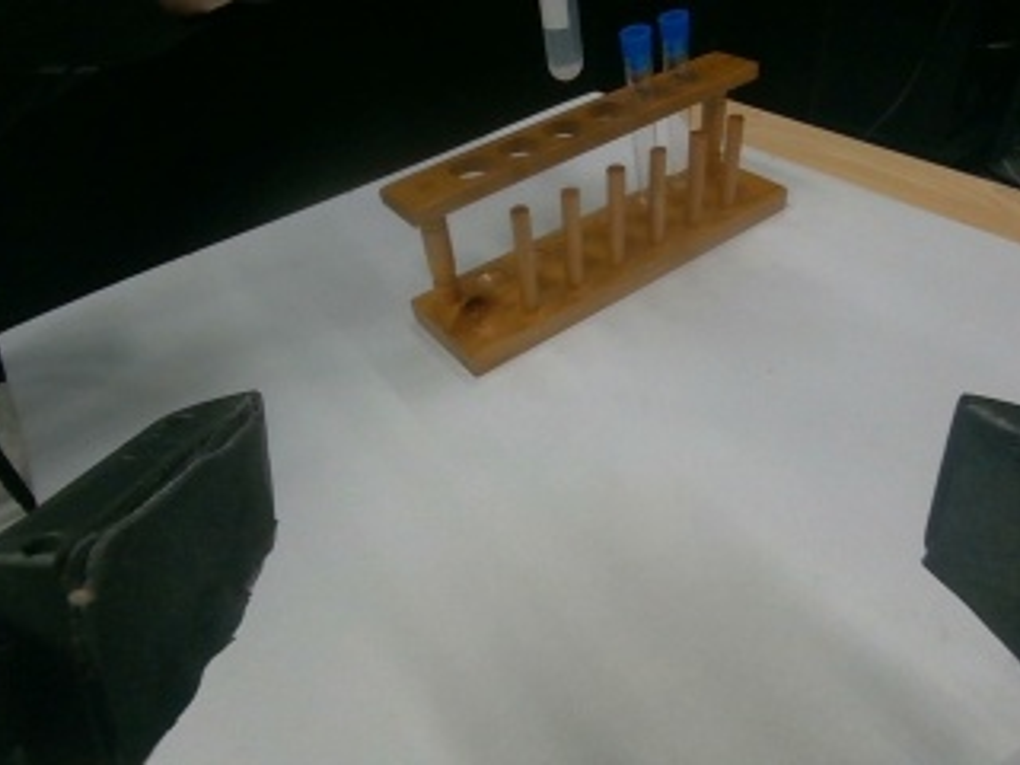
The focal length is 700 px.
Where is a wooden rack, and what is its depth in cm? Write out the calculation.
Location: (492, 310)
Edge pixels: (435, 278), (738, 150)
Size in pixels = √((738 - 435)² + (278 - 150)²) = 329 px
Real size ≈ 19.1 cm
Distance = focal length · real size / size in pixels = 700 · 19.1 / 329 = 40.6 cm
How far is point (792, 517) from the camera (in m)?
0.277
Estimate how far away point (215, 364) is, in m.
0.393
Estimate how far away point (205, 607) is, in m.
0.072
